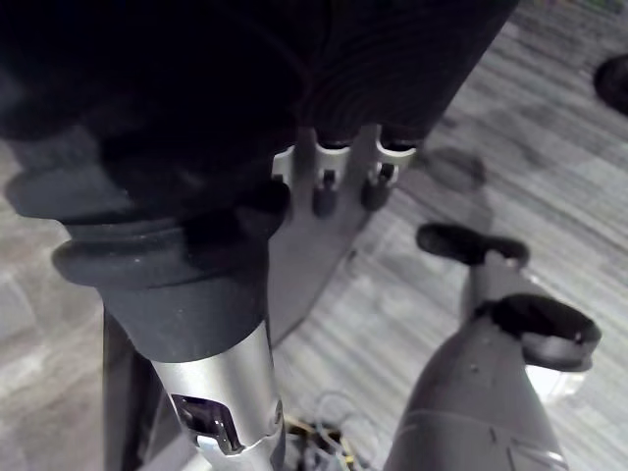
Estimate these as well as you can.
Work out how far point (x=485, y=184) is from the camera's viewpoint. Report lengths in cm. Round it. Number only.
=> 49
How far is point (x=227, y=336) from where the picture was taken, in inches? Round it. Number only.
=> 3
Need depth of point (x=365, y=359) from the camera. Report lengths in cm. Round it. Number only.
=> 78
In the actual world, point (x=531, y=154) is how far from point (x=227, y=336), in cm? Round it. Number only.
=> 55
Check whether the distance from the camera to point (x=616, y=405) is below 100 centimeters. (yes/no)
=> yes
